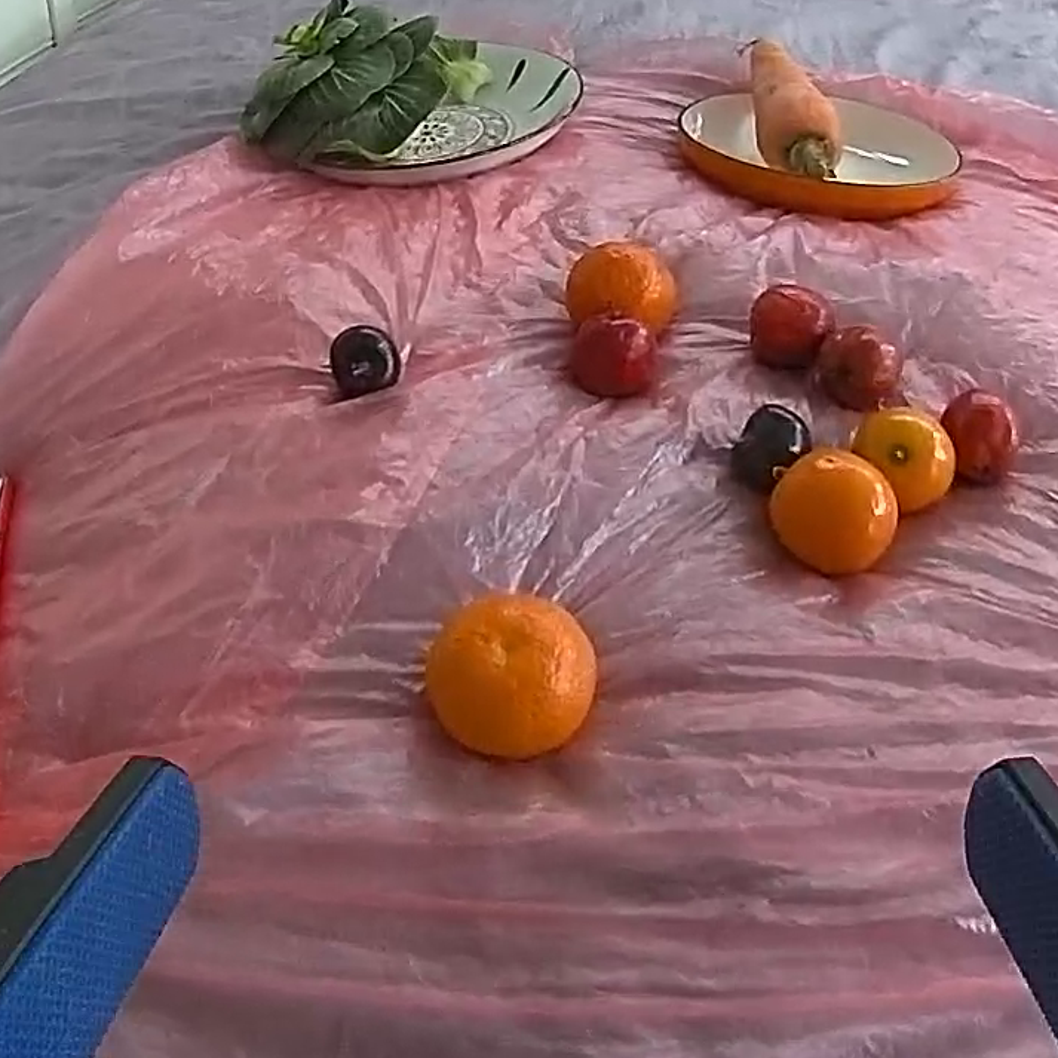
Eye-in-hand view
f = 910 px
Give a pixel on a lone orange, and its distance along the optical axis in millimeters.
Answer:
(511, 677), 227 millimetres
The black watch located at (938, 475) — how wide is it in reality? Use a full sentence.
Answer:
The camera can't see the black watch from here.
